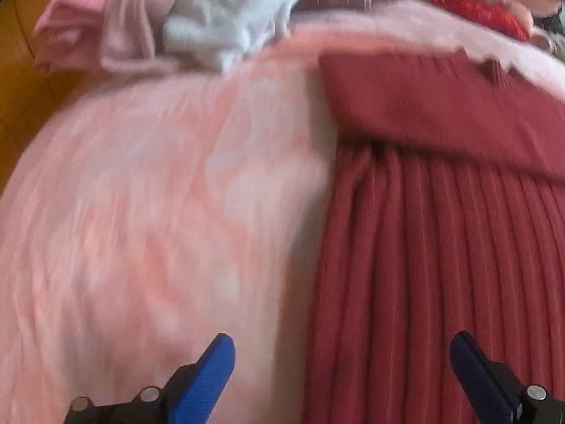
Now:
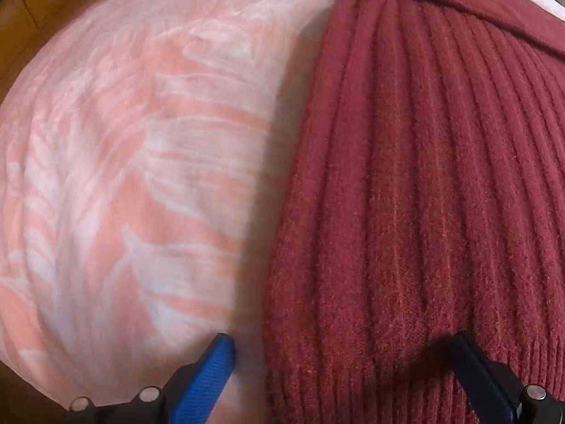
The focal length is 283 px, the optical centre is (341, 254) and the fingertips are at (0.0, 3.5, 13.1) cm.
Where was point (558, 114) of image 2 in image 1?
[563, 281]
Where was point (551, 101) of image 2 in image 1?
[558, 264]
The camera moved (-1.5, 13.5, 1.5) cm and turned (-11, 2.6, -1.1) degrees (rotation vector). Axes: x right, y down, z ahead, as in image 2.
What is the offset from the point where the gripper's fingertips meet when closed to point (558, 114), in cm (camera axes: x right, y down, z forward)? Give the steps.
Same point in image 1: (563, 281)
Lens distortion: too large to triangulate
Depth ≈ 16.6 cm
Right of the camera ≈ 18.6 cm
Down from the camera ≈ -12.0 cm
From the fingertips = (right, down, depth) - fingertips = (18.6, -12.0, 16.6) - (0.0, 3.5, 13.1) = (18.6, -15.5, 3.5) cm
Between the fingers? no
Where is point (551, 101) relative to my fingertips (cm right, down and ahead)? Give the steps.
Same point in image 1: (558, 264)
Lens distortion: too large to triangulate
Depth ≈ 16.9 cm
Right of the camera ≈ 18.4 cm
Down from the camera ≈ -13.4 cm
From the fingertips = (right, down, depth) - fingertips = (18.4, -13.4, 16.9) - (0.0, 3.5, 13.1) = (18.4, -16.9, 3.8) cm
Between the fingers? no
